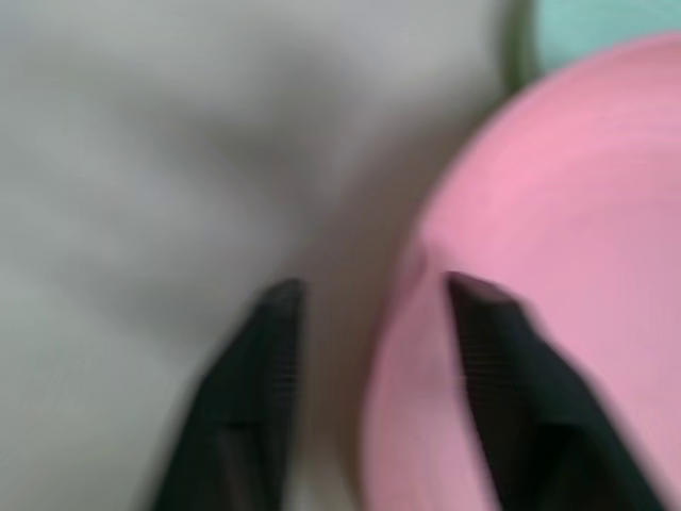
> distance camera the point at (169, 270)
~4.6 inches
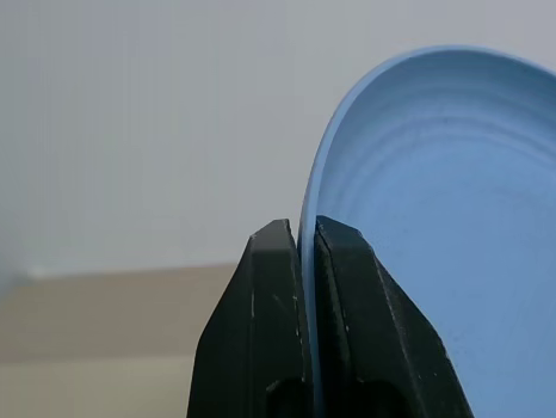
> distance camera the point at (409, 211)
~5.5 inches
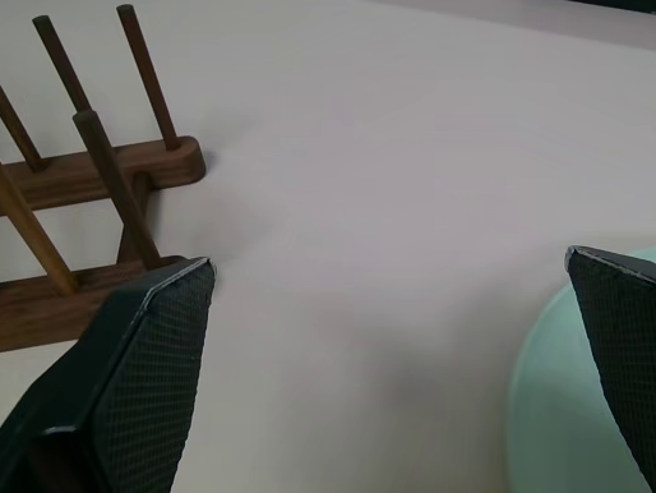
> distance camera the point at (417, 414)
~7.1 inches
